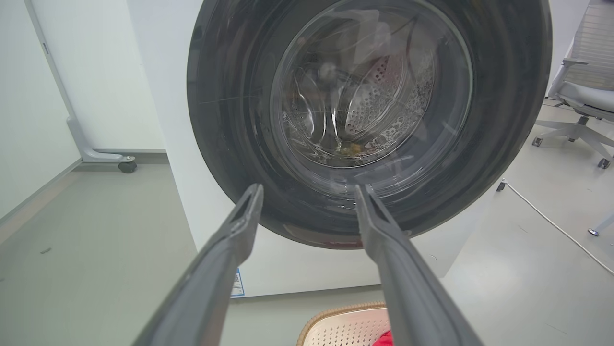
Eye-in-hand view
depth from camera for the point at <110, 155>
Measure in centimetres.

The point at <110, 155> lies at roughly 92.7 centimetres from the camera.

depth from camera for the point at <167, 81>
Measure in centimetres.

The point at <167, 81> lies at roughly 32.6 centimetres from the camera.

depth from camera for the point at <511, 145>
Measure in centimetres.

The point at <511, 145> lies at roughly 37.1 centimetres from the camera.

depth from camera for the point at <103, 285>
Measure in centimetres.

The point at <103, 285> lies at roughly 54.0 centimetres from the camera.

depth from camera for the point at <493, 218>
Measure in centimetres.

The point at <493, 218> lies at roughly 95.1 centimetres from the camera.

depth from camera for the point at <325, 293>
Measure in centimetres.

The point at <325, 293> lies at roughly 61.1 centimetres from the camera.

